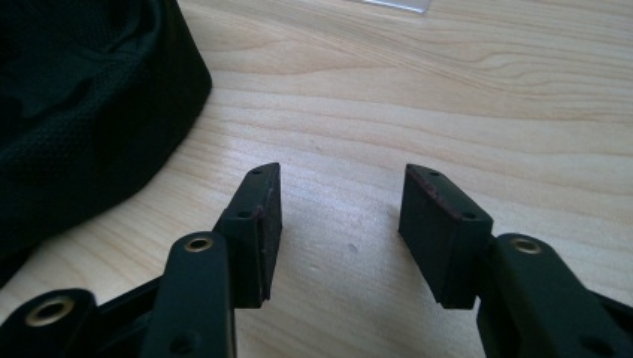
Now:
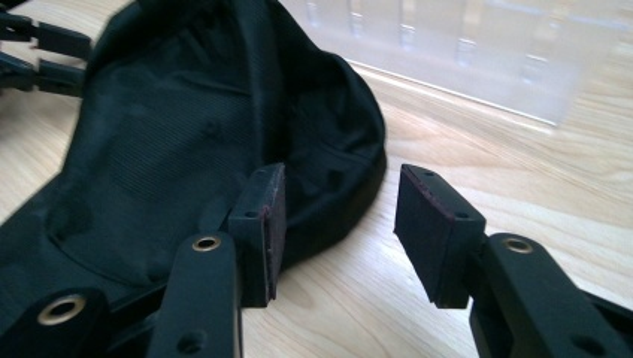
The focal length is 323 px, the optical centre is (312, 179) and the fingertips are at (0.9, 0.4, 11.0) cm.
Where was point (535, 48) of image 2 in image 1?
out of view
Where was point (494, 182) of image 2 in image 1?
[351, 86]
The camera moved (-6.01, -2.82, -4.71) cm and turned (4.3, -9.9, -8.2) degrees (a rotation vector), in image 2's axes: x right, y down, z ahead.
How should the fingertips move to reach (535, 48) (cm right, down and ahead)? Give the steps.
Match in image 1: out of view, so can't triangulate
Estimated depth ≈ 17.8 cm
Right of the camera = (x - centre x) × depth / focal length = (535 - 312) × 17.8 / 323 = 12.3 cm
Down from the camera = (y - centre y) × depth / focal length = (48 - 179) × 17.8 / 323 = -7.2 cm
From the fingertips = (right, down, depth) - fingertips = (12.3, -7.2, 17.8) - (0.9, 0.4, 11.0) = (11.4, -7.6, 6.8) cm
Is that point where the fingertips would close? no
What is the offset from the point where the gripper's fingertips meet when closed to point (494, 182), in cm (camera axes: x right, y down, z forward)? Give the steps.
Match in image 1: (351, 86)
Lens distortion: small
With the camera's turn undone = (351, 86) rotated by (-4.3, 9.9, 8.2) degrees = (420, 119)
Parallax in x = 420 - 494 = -74 px
Pixels from centre = 420 - 312 = 108 px
Depth = (focal length × move right - pixels from centre × move ahead) / parallax = (323 × (-6.01) - 108 × (-4.71)) / (-74) = (-1941.23 - (-508.68)) / (-74) = -1432.55 / (-74) = 19.4 cm
Right of the camera = (x - centre x) × depth / focal length = (494 - 312) × 19.4 / 323 = 10.9 cm
Down from the camera = (y - centre y) × depth / focal length = (182 - 179) × 19.4 / 323 = 0.2 cm
From the fingertips = (right, down, depth) - fingertips = (10.9, 0.2, 19.4) - (0.9, 0.4, 11.0) = (10.0, -0.2, 8.4) cm
Is that point where the fingertips would close? no
